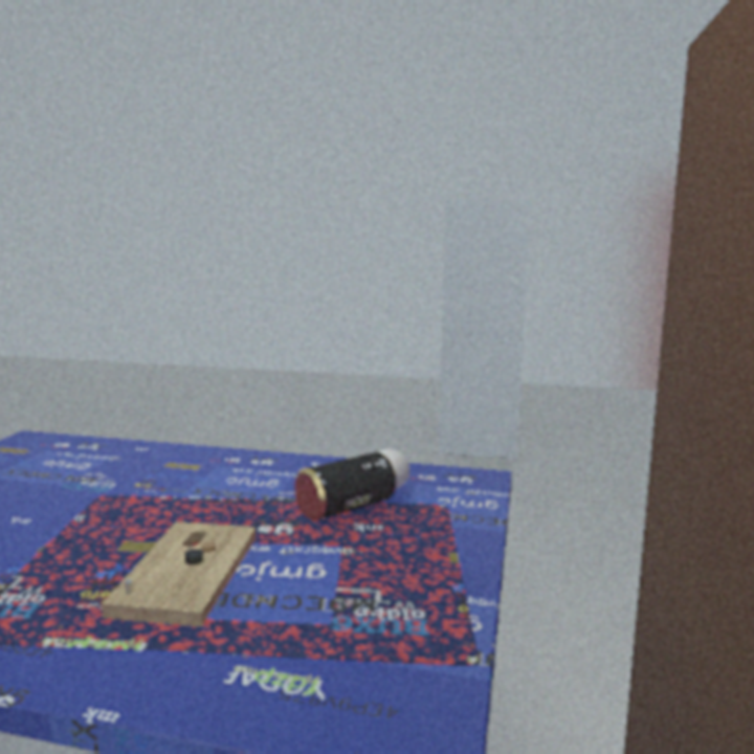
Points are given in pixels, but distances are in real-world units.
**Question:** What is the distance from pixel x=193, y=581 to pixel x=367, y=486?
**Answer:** About 11 inches

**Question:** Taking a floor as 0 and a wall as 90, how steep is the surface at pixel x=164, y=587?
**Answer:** About 0°

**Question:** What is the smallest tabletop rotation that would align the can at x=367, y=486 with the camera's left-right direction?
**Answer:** About 40°

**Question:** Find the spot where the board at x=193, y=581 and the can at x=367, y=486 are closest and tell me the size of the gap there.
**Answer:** About 3 inches

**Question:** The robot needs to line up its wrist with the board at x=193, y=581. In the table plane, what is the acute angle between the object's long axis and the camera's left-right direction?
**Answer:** About 84°

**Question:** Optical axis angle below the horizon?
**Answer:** About 12°

